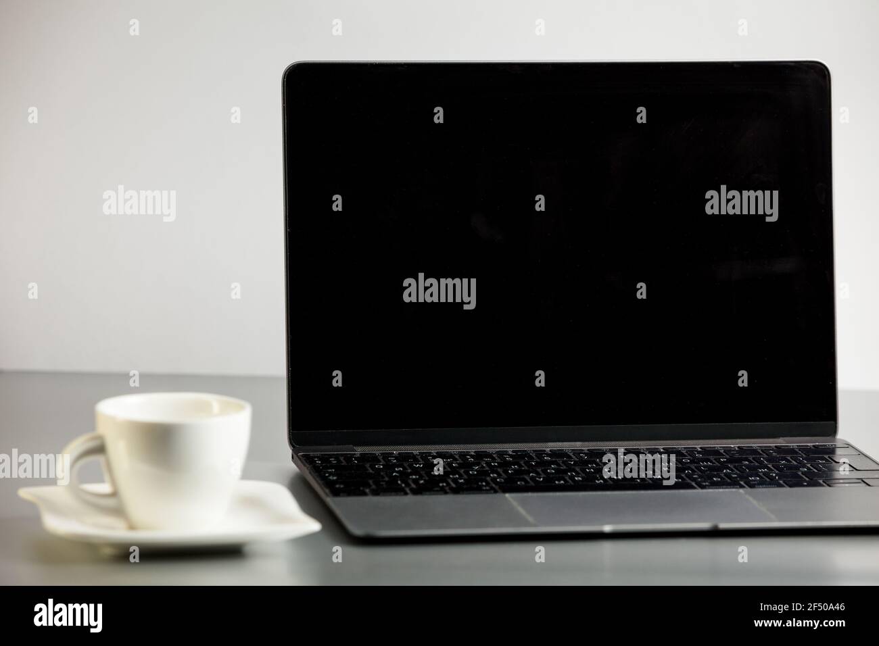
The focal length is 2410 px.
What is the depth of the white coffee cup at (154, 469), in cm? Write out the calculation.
Opposite edges: (59, 462), (245, 462)
Real span ~ 6.9 cm
Span in pixels = 245 - 59 = 186 px
Depth = focal length * real span / span in pixels = 2410 * 6.9 / 186 = 89.4 cm
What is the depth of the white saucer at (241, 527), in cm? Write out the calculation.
Opposite edges: (41, 523), (310, 516)
Real span ~ 10.1 cm
Span in pixels = sqrt((310 - 41)**2 + (523 - 516)**2) = 269 px
Depth = focal length * real span / span in pixels = 2410 * 10.1 / 269 = 90.5 cm
